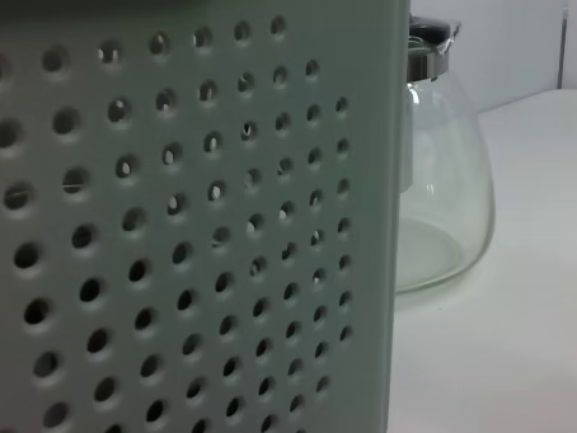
From the lens, the spot at pixel 245,419 is about 7.1 inches away.
Measured from the camera, the spot at pixel 366,235 is 7.9 inches away.
Of the pair the spot at pixel 542,23 and the spot at pixel 12,393, the one farther out is the spot at pixel 542,23.
Looking through the camera, the spot at pixel 343,315 is about 7.9 inches away.
Relative to the camera, the spot at pixel 89,272 sits at a depth of 5.5 inches.
Measured from the camera, the spot at pixel 159,287 is 6.0 inches away.
